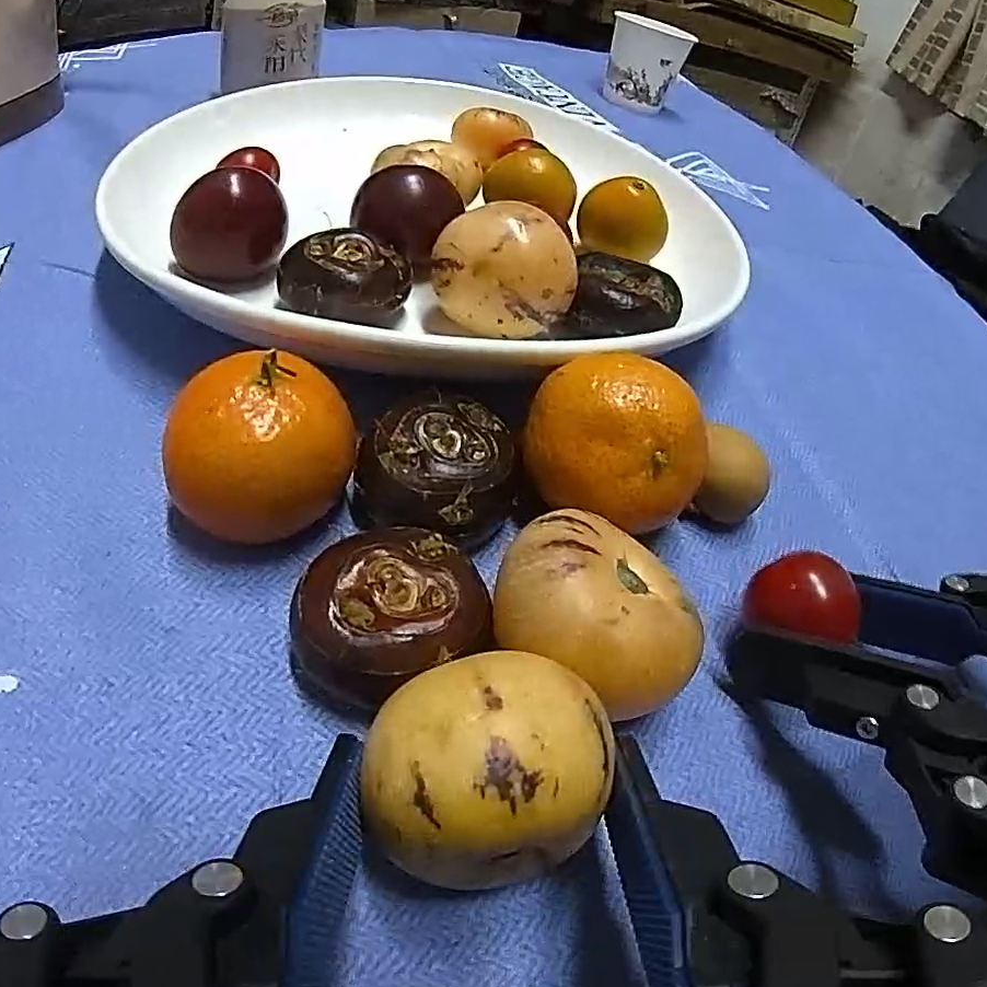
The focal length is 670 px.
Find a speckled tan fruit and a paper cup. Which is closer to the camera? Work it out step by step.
Speckled tan fruit: pixel (487, 757), depth ≈ 9.2 cm
Paper cup: pixel (646, 61), depth ≈ 41.8 cm
Depths: 9.2 < 41.8
Closer: speckled tan fruit
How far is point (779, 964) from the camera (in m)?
0.060
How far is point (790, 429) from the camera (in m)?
0.228
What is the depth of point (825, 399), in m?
0.246
